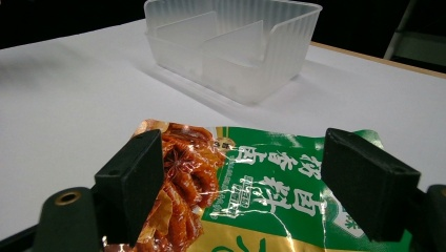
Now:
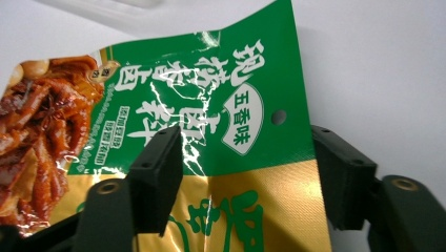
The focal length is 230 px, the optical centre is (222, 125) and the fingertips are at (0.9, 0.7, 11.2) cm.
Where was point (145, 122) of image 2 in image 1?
[268, 192]
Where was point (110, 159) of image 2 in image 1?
[241, 215]
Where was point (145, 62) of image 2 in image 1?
[258, 146]
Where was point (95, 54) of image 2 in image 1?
[211, 128]
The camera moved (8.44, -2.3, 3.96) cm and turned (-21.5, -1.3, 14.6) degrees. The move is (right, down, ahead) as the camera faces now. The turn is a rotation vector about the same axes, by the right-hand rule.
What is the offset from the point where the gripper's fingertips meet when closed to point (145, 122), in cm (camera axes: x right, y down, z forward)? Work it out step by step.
In image 1: (268, 192)
Lens distortion: small
Corrected for the turn = (268, 192) rotated by (21.5, 1.3, -14.6) degrees = (276, 91)
Disparity in x = 276 − 145 = 131 px
Pixels from centre = 276 − 222 = 54 px
Depth = (focal length × move right − pixels from centre × move ahead) / disparity = (230 × 8.44 − 54 × 3.96) / 131 = (1941.2 − 213.84) / 131 = 1727.36 / 131 = 13.2 cm
Right of the camera = (x − centre x) × depth / focal length = (145 − 222) × 13.2 / 230 = -4.4 cm
Down from the camera = (y − centre y) × depth / focal length = (122 − 125) × 13.2 / 230 = -0.2 cm
Offset = (right, down, depth) − fingertips = (-4.4, -0.2, 13.2) − (0.9, 0.7, 11.2) = (-5.3, -0.9, 2.0) cm
Between the fingers? no
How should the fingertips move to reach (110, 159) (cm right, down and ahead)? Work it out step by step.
In image 1: (241, 215)
Lens distortion: small
Corrected for the turn = (241, 215) rotated by (21.5, 1.3, -14.6) degrees = (255, 118)
Disparity in x = 255 − 110 = 145 px
Pixels from centre = 255 − 222 = 33 px
Depth = (focal length × move right − pixels from centre × move ahead) / disparity = (230 × 8.44 − 33 × 3.96) / 145 = (1941.2 − 130.68) / 145 = 1810.52 / 145 = 12.5 cm
Right of the camera = (x − centre x) × depth / focal length = (110 − 222) × 12.5 / 230 = -6.1 cm
Down from the camera = (y − centre y) × depth / focal length = (159 − 125) × 12.5 / 230 = 1.8 cm
Offset = (right, down, depth) − fingertips = (-6.1, 1.8, 12.5) − (0.9, 0.7, 11.2) = (-7.0, 1.1, 1.3) cm
Between the fingers? no
